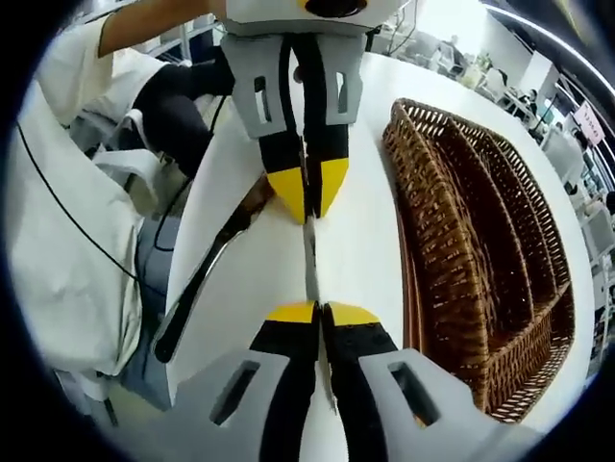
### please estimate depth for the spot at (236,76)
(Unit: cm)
Around 8.2 centimeters

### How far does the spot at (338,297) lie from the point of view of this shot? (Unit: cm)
Around 12.9 centimeters

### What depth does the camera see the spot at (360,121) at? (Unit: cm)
Around 23.7 centimeters

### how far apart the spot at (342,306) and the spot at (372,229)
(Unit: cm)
Around 7.6 centimeters

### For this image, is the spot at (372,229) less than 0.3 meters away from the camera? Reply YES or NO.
YES

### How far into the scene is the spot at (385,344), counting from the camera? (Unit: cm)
Around 6.7 centimeters

